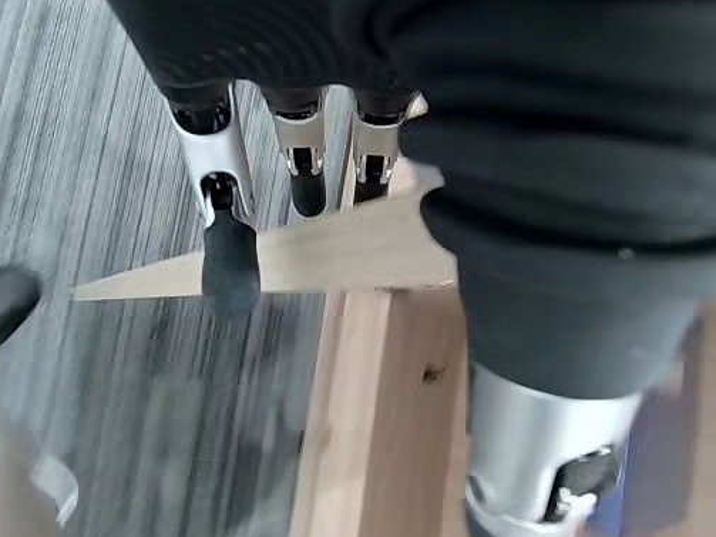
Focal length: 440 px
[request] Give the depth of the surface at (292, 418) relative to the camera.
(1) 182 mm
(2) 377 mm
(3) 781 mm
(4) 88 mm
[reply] (3) 781 mm
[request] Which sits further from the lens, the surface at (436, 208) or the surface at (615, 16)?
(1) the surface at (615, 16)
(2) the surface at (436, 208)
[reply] (2) the surface at (436, 208)
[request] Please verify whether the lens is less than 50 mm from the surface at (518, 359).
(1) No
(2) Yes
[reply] (1) No
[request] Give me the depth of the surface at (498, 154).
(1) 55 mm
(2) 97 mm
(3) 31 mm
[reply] (1) 55 mm
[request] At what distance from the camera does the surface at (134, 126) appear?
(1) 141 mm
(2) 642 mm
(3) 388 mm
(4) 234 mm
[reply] (2) 642 mm
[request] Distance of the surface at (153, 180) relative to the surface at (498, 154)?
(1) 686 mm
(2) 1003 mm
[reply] (1) 686 mm
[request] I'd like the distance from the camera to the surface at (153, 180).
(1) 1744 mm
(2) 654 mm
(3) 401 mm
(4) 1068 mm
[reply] (2) 654 mm
